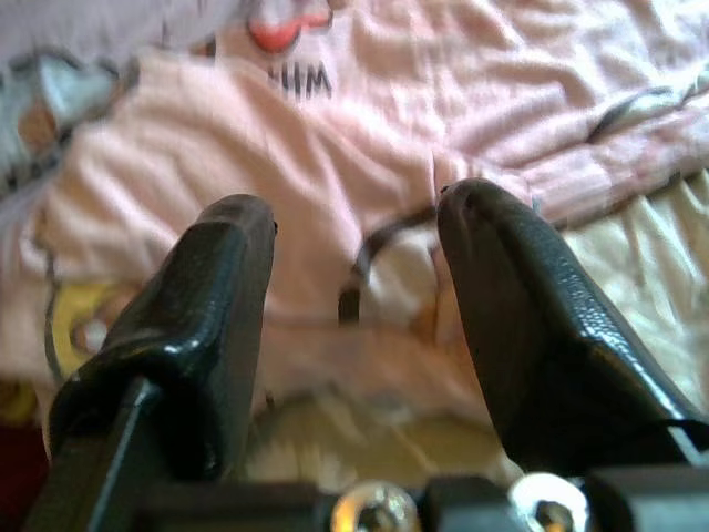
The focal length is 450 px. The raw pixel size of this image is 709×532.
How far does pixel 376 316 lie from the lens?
8.44 inches

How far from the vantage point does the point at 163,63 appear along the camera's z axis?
260 millimetres

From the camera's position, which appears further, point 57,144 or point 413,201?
point 57,144

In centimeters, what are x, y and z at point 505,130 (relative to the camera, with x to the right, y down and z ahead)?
(10.5, -8.9, 29.5)

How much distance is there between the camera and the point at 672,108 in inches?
12.15

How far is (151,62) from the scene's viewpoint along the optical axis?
26.4 cm

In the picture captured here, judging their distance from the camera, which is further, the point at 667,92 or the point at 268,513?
the point at 667,92

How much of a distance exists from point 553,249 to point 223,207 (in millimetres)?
57

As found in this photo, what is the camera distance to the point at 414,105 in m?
0.31

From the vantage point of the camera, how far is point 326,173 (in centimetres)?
20.9

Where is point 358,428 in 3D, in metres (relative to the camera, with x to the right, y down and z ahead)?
(0.005, 0.091, 0.243)

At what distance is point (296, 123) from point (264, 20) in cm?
16.1

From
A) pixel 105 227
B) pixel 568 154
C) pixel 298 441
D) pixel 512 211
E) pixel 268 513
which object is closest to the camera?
pixel 268 513

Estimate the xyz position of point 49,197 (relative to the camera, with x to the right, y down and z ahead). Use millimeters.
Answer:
(-150, -32, 221)

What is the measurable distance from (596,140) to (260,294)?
302 millimetres

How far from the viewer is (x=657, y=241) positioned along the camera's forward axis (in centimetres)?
28.0

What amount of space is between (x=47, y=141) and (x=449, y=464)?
0.36 m

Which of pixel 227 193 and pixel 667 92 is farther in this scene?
pixel 667 92

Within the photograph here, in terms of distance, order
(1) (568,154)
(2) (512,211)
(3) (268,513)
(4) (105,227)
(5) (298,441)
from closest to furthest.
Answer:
(3) (268,513), (2) (512,211), (4) (105,227), (5) (298,441), (1) (568,154)

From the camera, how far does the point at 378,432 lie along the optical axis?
0.24 m

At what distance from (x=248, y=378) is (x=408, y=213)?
0.15 metres

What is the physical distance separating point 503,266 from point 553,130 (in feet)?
0.90

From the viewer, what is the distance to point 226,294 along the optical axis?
0.198ft
